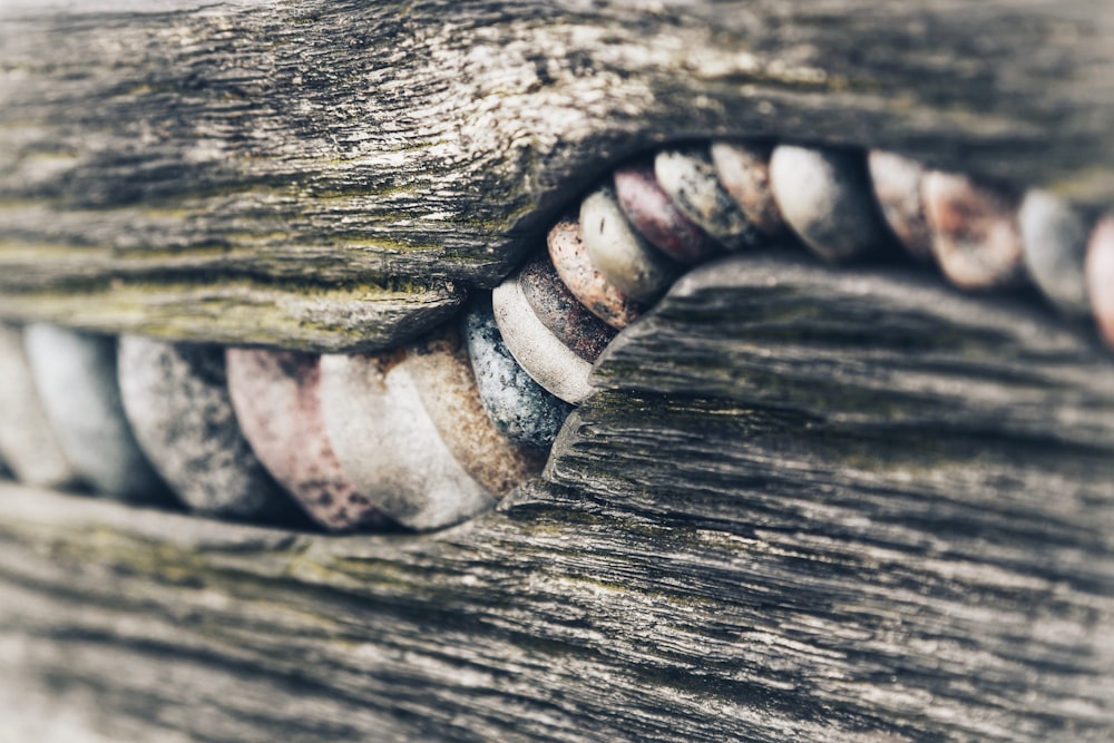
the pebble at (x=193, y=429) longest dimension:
52 mm
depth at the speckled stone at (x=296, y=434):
234 mm
